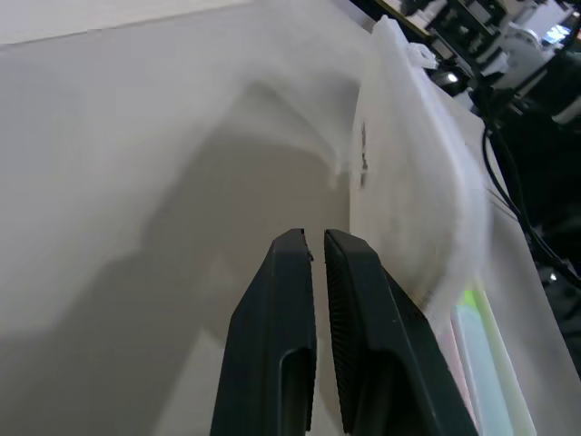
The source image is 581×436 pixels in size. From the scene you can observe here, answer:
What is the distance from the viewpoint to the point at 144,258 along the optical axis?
0.12 metres

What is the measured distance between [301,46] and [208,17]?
0.331ft

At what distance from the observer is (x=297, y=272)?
7.2 centimetres

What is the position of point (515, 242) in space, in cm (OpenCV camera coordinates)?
(20.9, 2.1, 33.0)

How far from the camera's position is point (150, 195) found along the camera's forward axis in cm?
13.4

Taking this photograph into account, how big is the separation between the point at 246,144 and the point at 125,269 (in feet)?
0.32

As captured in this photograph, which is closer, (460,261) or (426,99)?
(460,261)

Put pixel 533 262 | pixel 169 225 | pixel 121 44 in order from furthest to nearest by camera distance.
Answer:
pixel 533 262, pixel 121 44, pixel 169 225

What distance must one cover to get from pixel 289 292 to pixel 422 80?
7.8 cm

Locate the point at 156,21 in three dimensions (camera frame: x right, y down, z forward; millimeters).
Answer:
(-81, -121, 215)

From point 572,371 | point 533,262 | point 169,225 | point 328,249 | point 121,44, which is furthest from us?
point 533,262

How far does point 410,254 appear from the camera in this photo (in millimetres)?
80

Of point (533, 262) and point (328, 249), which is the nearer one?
point (328, 249)

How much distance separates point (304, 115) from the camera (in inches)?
9.56

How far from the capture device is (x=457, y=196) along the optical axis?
70mm

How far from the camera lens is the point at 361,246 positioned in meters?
0.08

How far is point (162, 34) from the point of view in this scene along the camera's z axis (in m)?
0.21

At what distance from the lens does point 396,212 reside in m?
0.09

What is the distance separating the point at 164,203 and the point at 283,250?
75 mm

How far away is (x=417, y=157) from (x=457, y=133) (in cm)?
1.3

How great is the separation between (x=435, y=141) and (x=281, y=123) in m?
0.15

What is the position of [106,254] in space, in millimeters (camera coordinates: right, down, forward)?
(-58, 11, 112)
